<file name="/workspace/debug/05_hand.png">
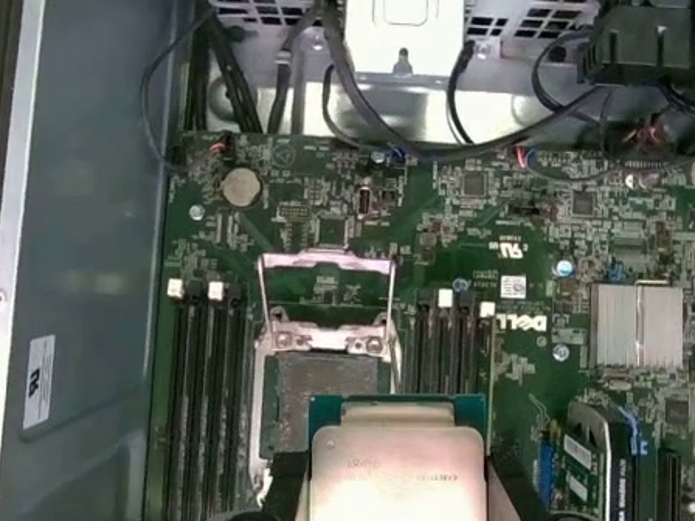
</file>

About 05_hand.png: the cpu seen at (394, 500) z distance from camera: 149 mm.
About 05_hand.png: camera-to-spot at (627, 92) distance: 314 mm.
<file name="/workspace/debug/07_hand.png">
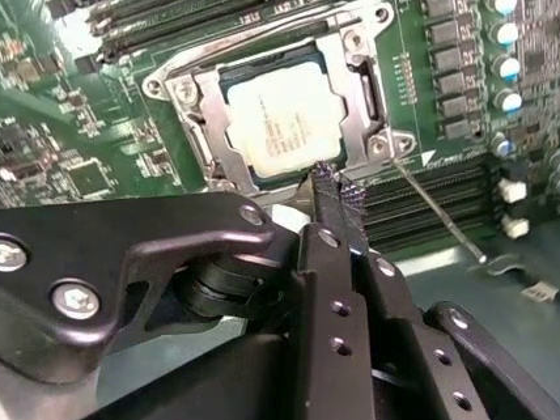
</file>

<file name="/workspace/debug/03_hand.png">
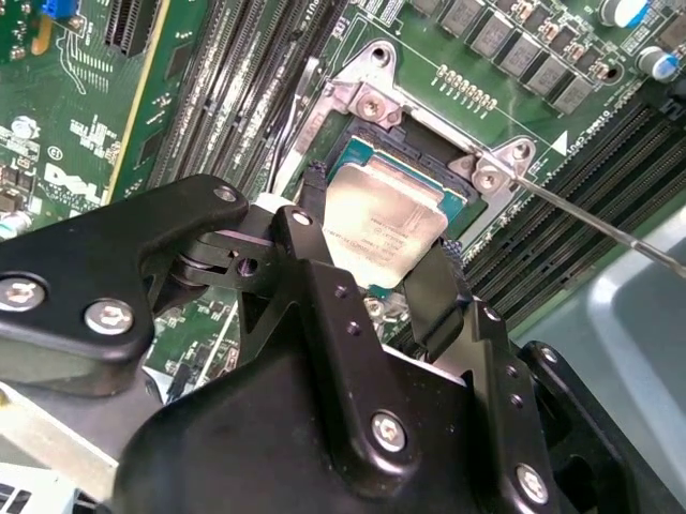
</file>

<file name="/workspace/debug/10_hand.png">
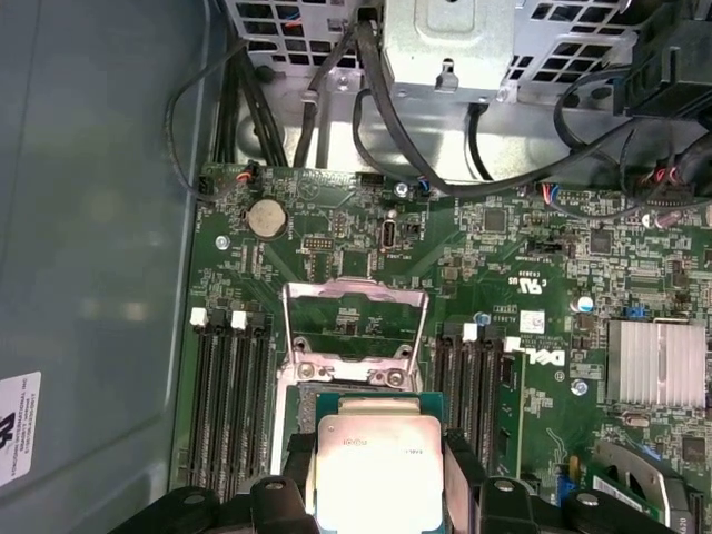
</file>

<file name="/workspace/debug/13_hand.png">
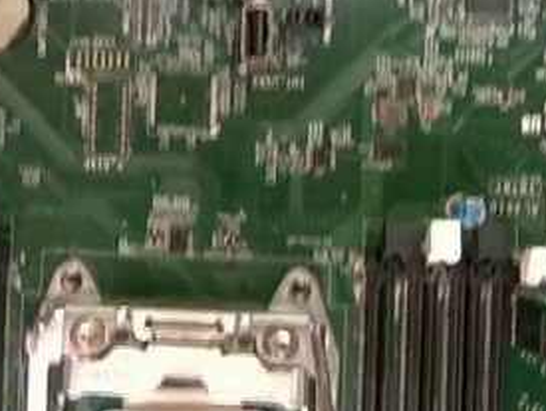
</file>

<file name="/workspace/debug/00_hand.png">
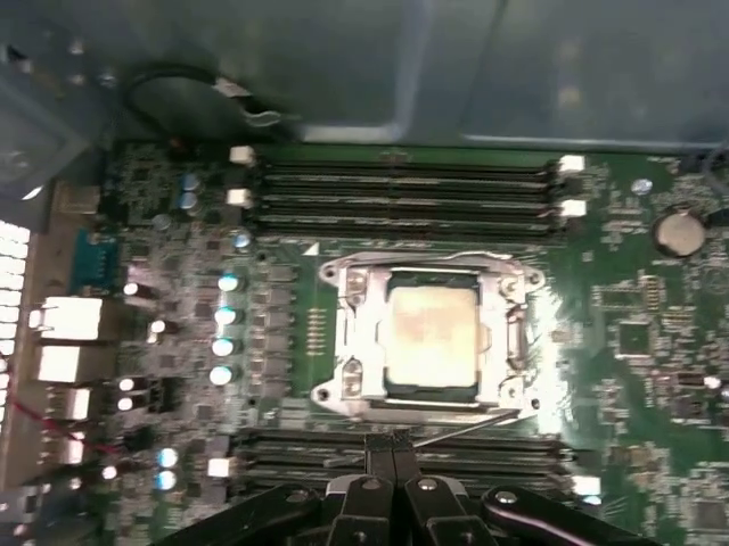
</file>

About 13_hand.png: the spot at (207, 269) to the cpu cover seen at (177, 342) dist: 19 mm.
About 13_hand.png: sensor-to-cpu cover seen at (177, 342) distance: 190 mm.
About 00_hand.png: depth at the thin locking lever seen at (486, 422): 197 mm.
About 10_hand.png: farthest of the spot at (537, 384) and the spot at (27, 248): The spot at (537, 384).
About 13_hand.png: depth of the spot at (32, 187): 190 mm.
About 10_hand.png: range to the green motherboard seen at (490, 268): 237 mm.
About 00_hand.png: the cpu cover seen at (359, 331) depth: 201 mm.
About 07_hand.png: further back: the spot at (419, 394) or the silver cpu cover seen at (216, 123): The silver cpu cover seen at (216, 123).
